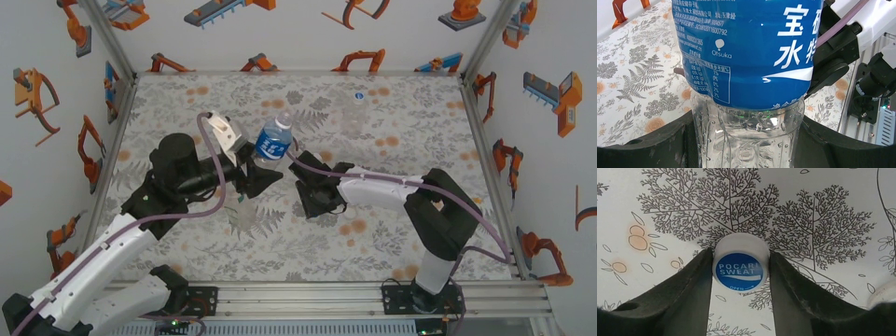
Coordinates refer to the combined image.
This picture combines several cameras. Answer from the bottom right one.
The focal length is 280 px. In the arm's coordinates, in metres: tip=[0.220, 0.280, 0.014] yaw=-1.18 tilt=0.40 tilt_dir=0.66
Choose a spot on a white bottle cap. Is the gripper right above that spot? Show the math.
White bottle cap: pixel (739, 270)
Where the gripper would land: (740, 256)
Gap right in the picture ≈ 0.002 m
Gap up in the picture ≈ 0.001 m
Picture right, in the arm's axes = (cos(yaw), sin(yaw)) = (cos(-1.18), sin(-1.18)) = (0.381, -0.925)
Picture up, in the arm's axes = (-sin(yaw), cos(yaw)) = (0.925, 0.381)
Move = gap right × picture right + gap up × picture up = 0.002 × (0.381, -0.925) + 0.001 × (0.925, 0.381) = (0.002, -0.001) m
New position = tip + move = (0.220, 0.280) + (0.002, -0.001) = (0.222, 0.279) m
Length of the move = √(0.002² + (-0.001)²) = 0.002 m
Lined up (within 0.02 m)? 0.002 < 0.02, so yes
